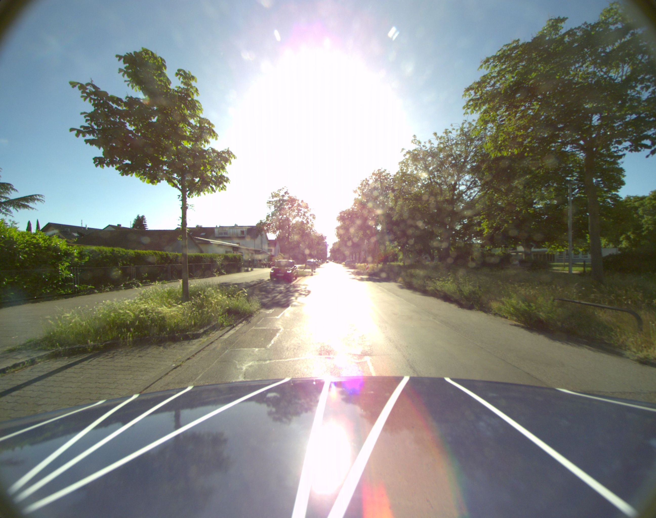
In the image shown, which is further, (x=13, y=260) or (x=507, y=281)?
(x=507, y=281)

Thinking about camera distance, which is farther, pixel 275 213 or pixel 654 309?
pixel 275 213

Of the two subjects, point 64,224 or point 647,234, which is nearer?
point 647,234

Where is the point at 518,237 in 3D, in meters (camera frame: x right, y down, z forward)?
(17.51, -2.20, 21.25)

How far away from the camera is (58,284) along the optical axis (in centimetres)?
801

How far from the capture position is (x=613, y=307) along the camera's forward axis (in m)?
5.55

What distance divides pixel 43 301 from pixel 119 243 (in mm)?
16764

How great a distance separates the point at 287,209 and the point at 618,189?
84.4ft

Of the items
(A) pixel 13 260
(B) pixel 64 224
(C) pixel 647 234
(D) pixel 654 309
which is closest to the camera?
(D) pixel 654 309

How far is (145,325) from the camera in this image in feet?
15.6

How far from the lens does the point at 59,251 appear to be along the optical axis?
8019 mm

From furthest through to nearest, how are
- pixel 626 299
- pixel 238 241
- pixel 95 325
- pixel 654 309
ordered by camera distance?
pixel 238 241, pixel 626 299, pixel 654 309, pixel 95 325

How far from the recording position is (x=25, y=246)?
728cm

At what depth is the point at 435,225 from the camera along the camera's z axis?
34500 millimetres

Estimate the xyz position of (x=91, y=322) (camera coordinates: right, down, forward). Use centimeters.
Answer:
(-470, 121, 456)

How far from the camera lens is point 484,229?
20901 mm

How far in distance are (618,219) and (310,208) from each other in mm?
24794

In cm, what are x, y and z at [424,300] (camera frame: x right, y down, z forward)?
(381, 156, 925)

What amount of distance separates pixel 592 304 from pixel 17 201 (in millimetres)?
55630

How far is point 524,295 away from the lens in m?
6.62

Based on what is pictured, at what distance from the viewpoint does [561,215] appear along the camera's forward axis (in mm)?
17348

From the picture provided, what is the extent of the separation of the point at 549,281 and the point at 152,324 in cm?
1273

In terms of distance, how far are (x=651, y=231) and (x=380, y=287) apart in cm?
2839
